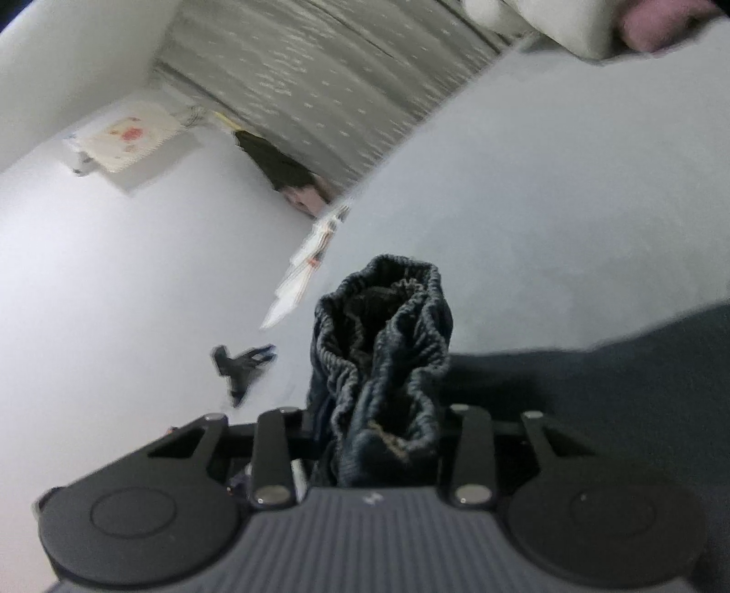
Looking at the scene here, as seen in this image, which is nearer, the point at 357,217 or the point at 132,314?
the point at 357,217

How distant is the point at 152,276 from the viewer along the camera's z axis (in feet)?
5.440

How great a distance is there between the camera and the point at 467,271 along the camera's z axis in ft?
1.248

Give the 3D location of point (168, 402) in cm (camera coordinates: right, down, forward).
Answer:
(-103.8, 45.3, 146.4)

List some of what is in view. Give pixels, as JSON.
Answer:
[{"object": "gathered elastic waistband", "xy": [388, 329]}]

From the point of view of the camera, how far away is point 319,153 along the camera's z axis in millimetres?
2525

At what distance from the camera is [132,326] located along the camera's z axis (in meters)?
1.475

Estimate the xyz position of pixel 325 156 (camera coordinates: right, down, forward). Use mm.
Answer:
(-381, -1286, 2538)

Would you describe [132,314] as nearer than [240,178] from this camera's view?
Yes

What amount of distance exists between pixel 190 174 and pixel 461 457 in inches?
104.65

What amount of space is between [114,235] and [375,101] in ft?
6.550

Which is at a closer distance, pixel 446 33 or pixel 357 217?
pixel 357 217

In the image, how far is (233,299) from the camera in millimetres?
1963

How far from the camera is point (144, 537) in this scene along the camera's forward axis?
0.120 ft

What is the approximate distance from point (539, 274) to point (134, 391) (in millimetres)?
1777

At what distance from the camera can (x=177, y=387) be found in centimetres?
152.8

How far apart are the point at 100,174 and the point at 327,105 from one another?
1742mm

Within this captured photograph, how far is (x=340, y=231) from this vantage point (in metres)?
1.229
